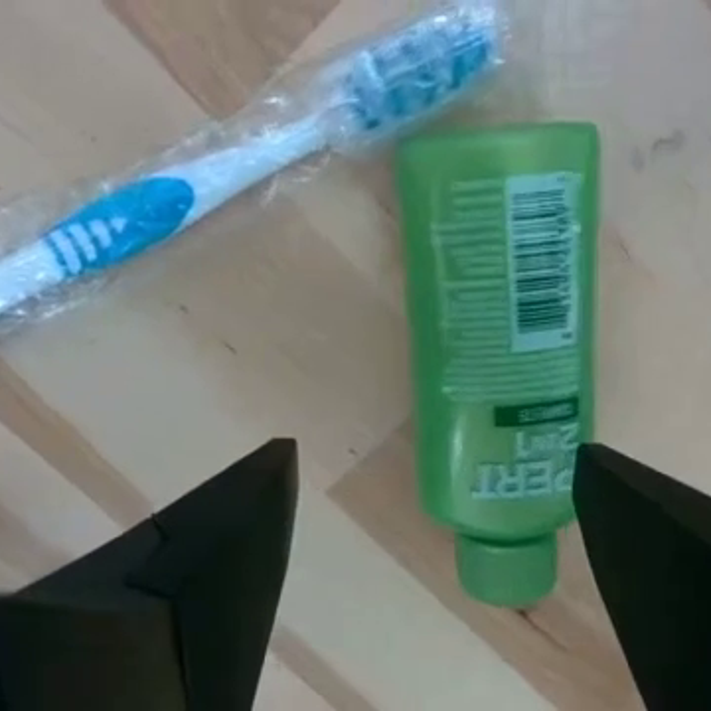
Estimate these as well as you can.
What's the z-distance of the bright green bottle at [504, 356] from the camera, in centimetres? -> Estimated at 12.1 centimetres.
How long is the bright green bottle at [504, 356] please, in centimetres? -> About 9.9 centimetres, I think.
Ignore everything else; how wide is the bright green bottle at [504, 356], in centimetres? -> My estimate is 3.6 centimetres.
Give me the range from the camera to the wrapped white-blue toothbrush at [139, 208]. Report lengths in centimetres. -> Roughly 13.0 centimetres.
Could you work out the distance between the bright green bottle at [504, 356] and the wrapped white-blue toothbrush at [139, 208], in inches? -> The distance is about 3.1 inches.
